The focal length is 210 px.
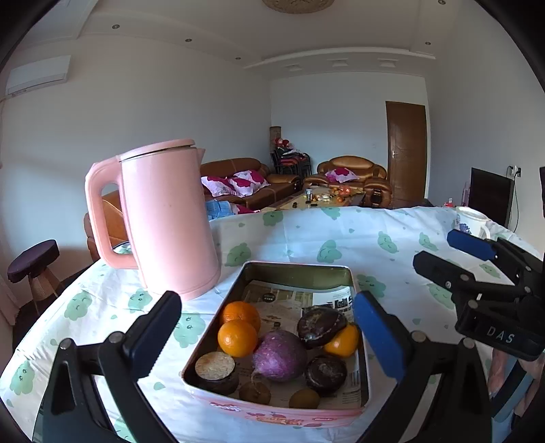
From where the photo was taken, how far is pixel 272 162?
4.477 m

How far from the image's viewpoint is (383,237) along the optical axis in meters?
0.420

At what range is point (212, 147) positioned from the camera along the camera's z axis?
9.967ft

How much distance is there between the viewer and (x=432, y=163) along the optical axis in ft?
9.782

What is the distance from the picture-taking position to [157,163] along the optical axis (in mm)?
224

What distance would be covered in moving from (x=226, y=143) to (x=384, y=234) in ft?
11.185

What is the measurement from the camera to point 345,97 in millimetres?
3422

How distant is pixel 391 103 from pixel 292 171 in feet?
8.601

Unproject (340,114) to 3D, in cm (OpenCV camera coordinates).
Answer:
(153.2, -244.7, 361.0)

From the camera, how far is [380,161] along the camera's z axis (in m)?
3.575

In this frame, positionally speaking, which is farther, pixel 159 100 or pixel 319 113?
pixel 319 113

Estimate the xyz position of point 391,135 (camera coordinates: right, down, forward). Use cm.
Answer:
(249.7, -196.4, 329.3)

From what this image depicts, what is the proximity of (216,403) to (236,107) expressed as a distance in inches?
160.70

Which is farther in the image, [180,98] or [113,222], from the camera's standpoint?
[180,98]

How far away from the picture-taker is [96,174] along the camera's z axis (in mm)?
199

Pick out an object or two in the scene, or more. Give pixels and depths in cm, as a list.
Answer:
- purple round fruit [279, 354]: 15.2 cm
- shallow tin [300, 273]: 28.9 cm
- pink kettle [167, 218]: 25.1 cm

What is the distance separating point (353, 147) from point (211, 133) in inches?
108.68

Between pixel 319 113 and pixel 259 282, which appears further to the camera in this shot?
pixel 319 113
